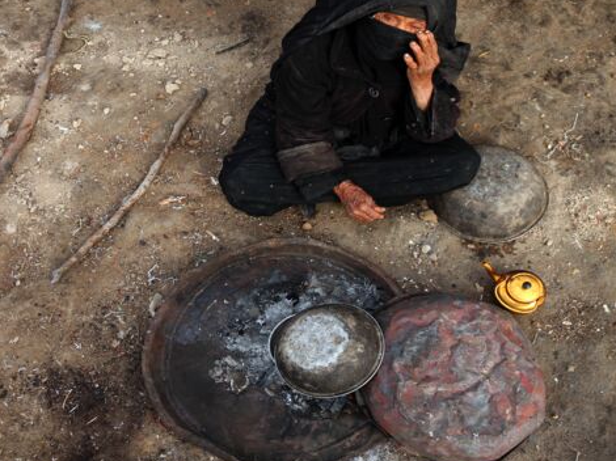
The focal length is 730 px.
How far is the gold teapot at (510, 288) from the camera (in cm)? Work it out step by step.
Endpoints: (482, 263), (542, 305)
True size: about 34.0 cm
Size in pixels = sqrt((542 - 482)^2 + (305 - 263)^2) = 73 px
Distance = focal length * true size / size in pixels = 730 * 34.0 / 73 = 340.0 cm
